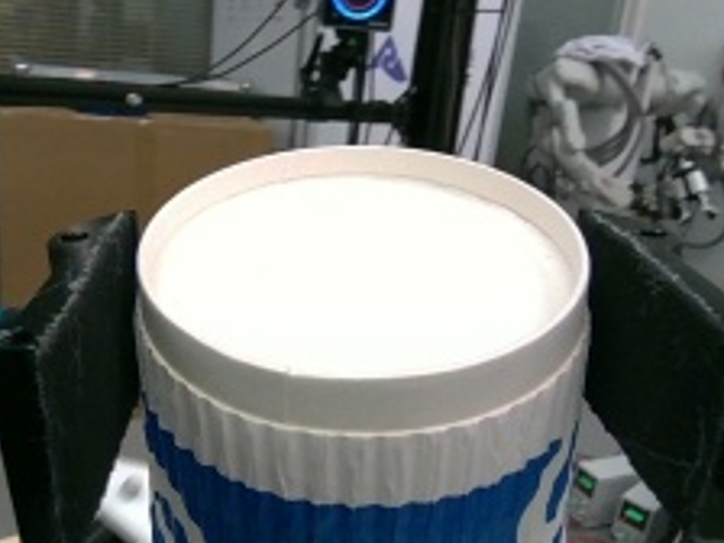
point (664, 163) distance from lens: 10.0 feet
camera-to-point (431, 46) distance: 4.5 feet
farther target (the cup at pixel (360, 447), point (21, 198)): point (21, 198)
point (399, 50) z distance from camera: 6.6 feet
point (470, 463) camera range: 0.3 feet
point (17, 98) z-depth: 3.4 feet
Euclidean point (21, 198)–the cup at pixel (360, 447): 6.1 feet
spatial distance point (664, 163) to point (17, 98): 8.8 feet
